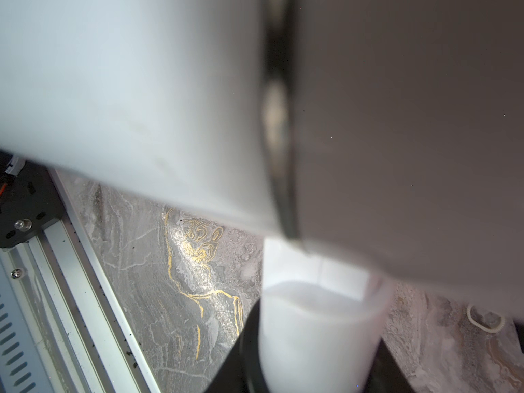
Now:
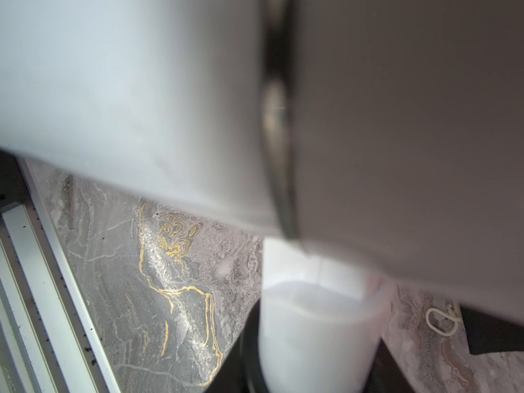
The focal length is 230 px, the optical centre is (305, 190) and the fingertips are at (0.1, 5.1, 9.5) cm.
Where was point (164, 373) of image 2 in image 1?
[199, 375]
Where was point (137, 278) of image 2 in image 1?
[167, 284]
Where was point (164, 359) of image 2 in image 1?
[198, 361]
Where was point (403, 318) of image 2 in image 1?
[441, 314]
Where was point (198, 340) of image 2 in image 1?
[229, 343]
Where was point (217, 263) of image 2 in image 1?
[242, 266]
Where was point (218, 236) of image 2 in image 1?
[241, 238]
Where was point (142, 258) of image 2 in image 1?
[170, 265]
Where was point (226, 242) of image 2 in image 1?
[249, 244]
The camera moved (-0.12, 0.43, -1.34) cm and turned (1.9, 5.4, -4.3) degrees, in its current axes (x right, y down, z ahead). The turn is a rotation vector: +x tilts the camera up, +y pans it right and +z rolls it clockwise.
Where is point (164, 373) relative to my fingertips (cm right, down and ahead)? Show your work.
Same point in image 1: (199, 375)
Lens distortion: small
Without the rotation = (199, 375) rotated by (-1.9, -5.4, 4.3) degrees = (153, 388)
Disparity in y = 388 - 373 = 15 px
Pixels from centre = 388 - 190 = 198 px
Depth = (focal length * move down - pixels from centre * move ahead) / disparity = (230 * 0.43 - 198 * (-1.34)) / 15 = (98.9 - (-265.32)) / 15 = 364.22 / 15 = 24.3 cm
Right of the camera ≈ -15.0 cm
Down from the camera ≈ 18.0 cm
From the fingertips = (right, down, depth) - fingertips = (-15.0, 18.0, 24.3) - (0.1, 5.1, 9.5) = (-15.1, 12.9, 14.8) cm
Between the fingers? no
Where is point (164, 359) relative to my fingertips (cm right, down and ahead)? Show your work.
Same point in image 1: (198, 361)
Lens distortion: small
Without the rotation = (198, 361) rotated by (-1.9, -5.4, 4.3) degrees = (153, 373)
Disparity in y = 373 - 359 = 14 px
Pixels from centre = 373 - 190 = 183 px
Depth = (focal length * move down - pixels from centre * move ahead) / disparity = (230 * 0.43 - 183 * (-1.34)) / 14 = (98.9 - (-245.22)) / 14 = 344.12 / 14 = 24.6 cm
Right of the camera ≈ -15.2 cm
Down from the camera ≈ 16.9 cm
From the fingertips = (right, down, depth) - fingertips = (-15.2, 16.9, 24.6) - (0.1, 5.1, 9.5) = (-15.3, 11.8, 15.1) cm
Between the fingers? no
